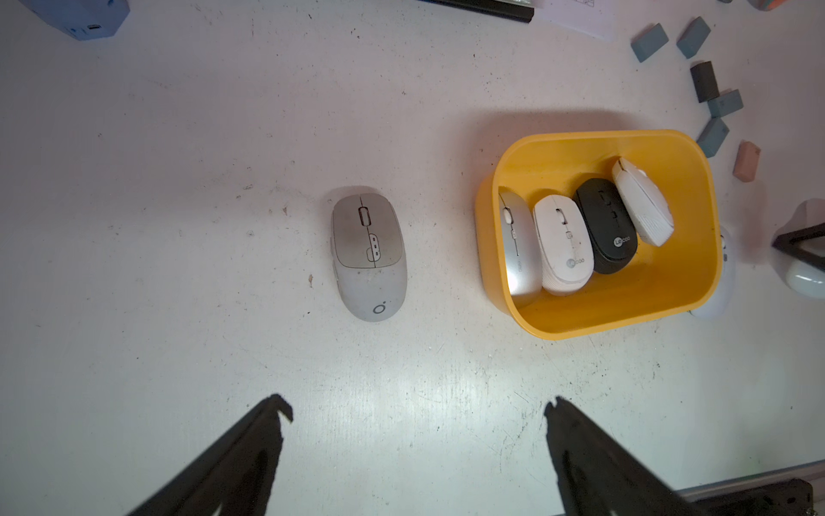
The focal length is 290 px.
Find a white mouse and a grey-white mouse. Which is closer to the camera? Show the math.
White mouse: pixel (560, 221), depth ≈ 29.9 cm
Grey-white mouse: pixel (368, 242), depth ≈ 24.2 cm
Depths: 24.2 < 29.9
Closer to the camera: grey-white mouse
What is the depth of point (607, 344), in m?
0.332
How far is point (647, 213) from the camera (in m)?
0.295
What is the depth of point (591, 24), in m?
0.337
